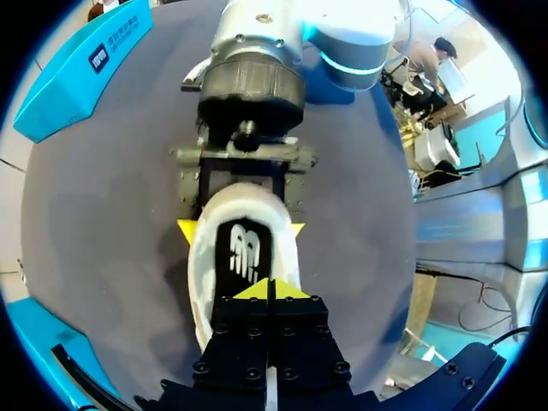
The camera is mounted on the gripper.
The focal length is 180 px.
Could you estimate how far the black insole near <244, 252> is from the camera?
17.3 centimeters.
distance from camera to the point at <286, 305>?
8.3 centimeters.
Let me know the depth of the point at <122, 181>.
18.2 centimeters.
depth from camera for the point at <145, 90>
20.0 centimeters.
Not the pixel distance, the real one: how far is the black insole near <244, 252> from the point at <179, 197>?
8.1 centimeters.
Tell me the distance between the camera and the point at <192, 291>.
11.1 centimeters.
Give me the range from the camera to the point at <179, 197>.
14.8 centimeters.
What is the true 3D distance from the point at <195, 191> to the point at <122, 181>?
14.2 centimeters.
